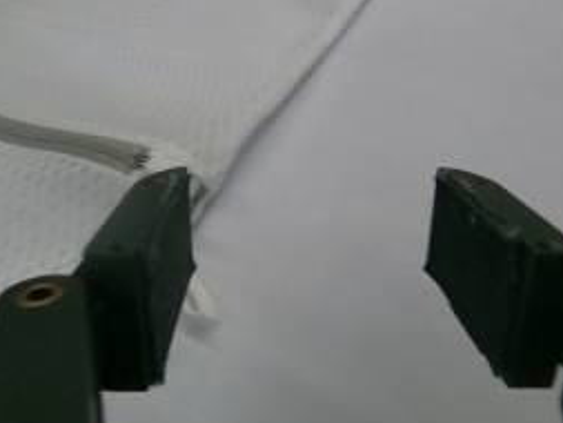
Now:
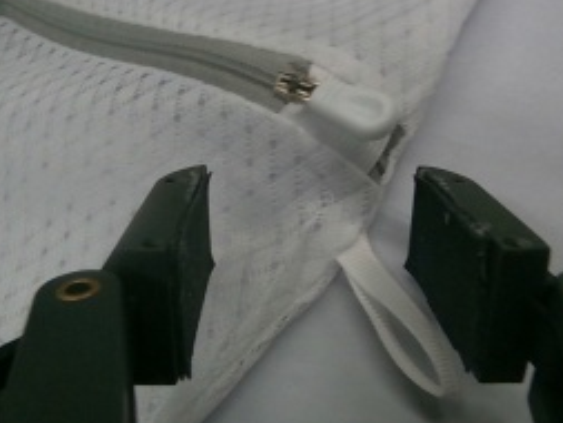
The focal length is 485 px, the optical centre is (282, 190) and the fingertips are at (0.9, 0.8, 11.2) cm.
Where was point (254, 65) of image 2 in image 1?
[118, 150]
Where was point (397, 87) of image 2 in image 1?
[203, 164]
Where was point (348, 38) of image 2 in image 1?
[176, 137]
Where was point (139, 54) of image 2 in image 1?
[50, 145]
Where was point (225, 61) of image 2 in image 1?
[101, 147]
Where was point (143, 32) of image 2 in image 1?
[54, 132]
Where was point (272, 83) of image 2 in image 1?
[127, 159]
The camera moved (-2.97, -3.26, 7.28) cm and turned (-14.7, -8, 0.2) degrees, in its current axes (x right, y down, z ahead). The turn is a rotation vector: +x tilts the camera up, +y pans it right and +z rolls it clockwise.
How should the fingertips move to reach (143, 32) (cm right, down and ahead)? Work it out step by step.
Same point in image 1: (54, 132)
Lens distortion: small, but the parallax is too slight for a reliable depth
Estimated depth ≈ 15.4 cm
Right of the camera = (x - centre x) · depth / focal length = (143 - 282) · 15.4 / 485 = -4.4 cm
Down from the camera = (y - centre y) · depth / focal length = (32 - 190) · 15.4 / 485 = -5.0 cm
From the fingertips = (right, down, depth) - fingertips = (-4.4, -5.0, 15.4) - (0.9, 0.8, 11.2) = (-5.3, -5.8, 4.2) cm
Is that point where the fingertips would close? no
